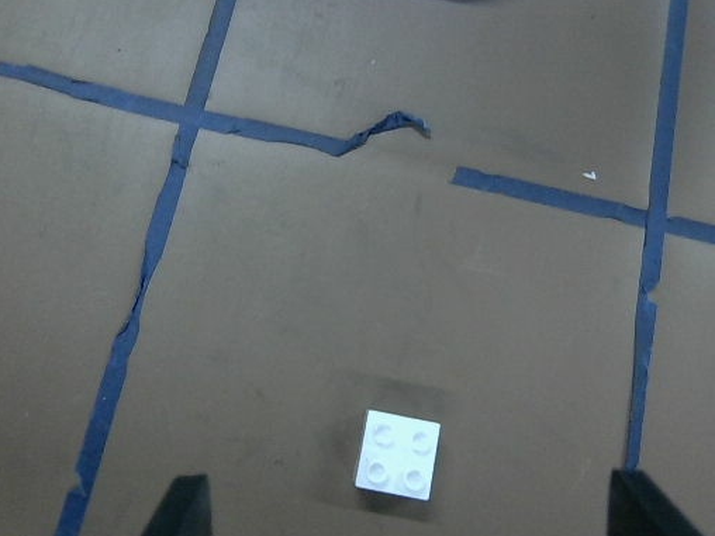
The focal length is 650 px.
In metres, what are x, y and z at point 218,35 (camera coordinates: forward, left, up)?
(0.336, 0.072, 0.120)

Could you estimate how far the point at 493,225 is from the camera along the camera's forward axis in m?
0.323

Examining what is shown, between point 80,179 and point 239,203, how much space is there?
0.256 ft

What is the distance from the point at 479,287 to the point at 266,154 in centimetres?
12.4

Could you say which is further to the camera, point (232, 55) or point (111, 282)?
point (232, 55)

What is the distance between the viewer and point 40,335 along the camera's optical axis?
0.301 meters

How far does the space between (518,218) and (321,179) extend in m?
0.100

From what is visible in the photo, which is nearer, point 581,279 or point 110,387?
point 110,387

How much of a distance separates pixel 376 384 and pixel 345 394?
0.049 feet

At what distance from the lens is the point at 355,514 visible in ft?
0.960

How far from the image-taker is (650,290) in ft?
1.052

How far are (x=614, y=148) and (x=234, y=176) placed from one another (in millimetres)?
194

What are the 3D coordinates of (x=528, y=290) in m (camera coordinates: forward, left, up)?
(0.318, -0.083, -0.011)

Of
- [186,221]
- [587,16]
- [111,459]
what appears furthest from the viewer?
[587,16]

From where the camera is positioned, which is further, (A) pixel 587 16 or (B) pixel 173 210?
(A) pixel 587 16

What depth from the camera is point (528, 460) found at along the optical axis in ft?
0.989

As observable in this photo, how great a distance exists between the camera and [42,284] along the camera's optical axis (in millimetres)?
306

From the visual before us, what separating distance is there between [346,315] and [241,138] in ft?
0.339

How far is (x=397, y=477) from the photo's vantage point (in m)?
0.277

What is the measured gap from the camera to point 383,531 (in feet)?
0.957

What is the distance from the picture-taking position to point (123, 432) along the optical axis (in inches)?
11.60

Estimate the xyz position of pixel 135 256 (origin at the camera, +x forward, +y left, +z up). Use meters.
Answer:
(0.311, 0.105, 0.005)

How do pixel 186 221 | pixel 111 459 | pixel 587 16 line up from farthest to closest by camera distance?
pixel 587 16 > pixel 186 221 > pixel 111 459
